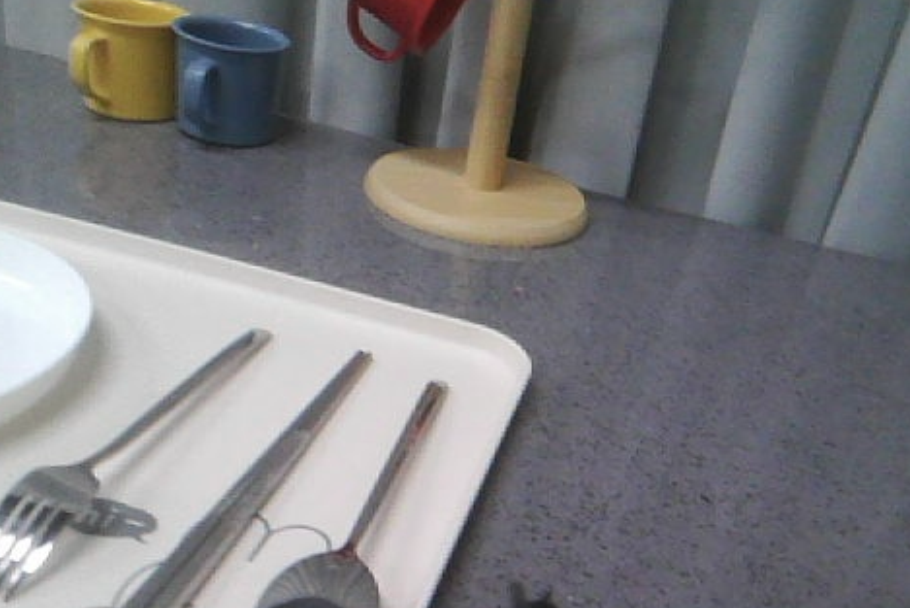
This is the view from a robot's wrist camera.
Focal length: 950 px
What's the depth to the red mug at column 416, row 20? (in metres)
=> 0.555m
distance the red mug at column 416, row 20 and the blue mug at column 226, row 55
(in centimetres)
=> 13.4cm
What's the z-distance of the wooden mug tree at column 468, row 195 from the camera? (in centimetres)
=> 61.1cm
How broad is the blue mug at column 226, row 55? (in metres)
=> 0.062m
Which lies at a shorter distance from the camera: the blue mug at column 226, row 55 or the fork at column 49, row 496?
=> the fork
